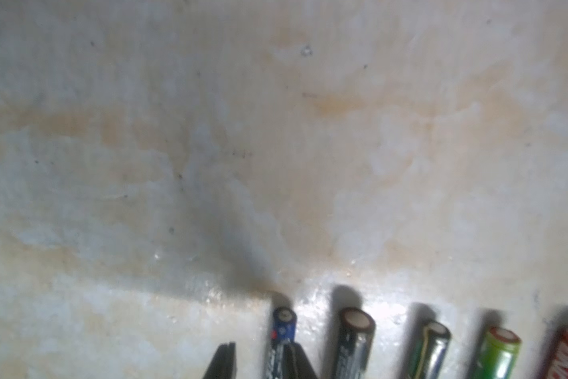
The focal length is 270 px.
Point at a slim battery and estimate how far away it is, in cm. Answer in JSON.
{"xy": [428, 357], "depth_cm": 10.4}
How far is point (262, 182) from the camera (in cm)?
9.8
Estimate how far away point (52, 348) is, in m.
0.120
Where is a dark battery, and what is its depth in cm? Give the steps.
Position in the image: (356, 322)
Edge pixels: (332, 367), (364, 372)
Span in pixels = √((364 - 332)² + (372 - 367)²) = 32 px
Real span ≈ 1.2 cm
Distance from the camera = focal length · real span / span in pixels = 270 · 1.2 / 32 = 10.1 cm
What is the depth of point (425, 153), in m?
0.094
